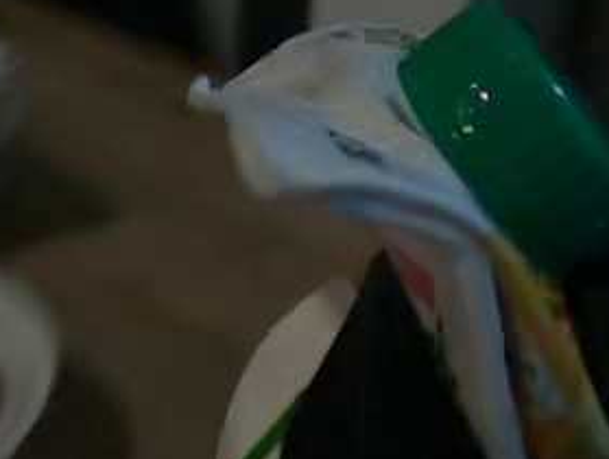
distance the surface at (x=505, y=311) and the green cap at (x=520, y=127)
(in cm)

1.6

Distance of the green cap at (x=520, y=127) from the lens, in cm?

7.4

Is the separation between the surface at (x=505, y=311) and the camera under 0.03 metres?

No

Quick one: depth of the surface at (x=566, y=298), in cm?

7.3

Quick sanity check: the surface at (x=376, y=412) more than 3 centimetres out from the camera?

Yes

